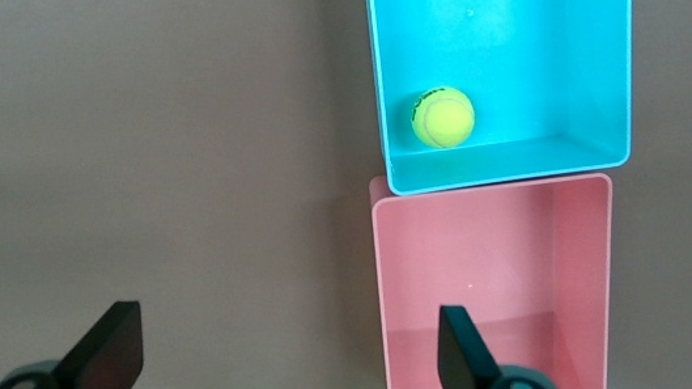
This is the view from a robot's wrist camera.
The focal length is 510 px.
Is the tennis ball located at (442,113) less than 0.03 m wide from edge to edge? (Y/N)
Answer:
N
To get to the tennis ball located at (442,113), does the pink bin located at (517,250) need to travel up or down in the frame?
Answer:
up
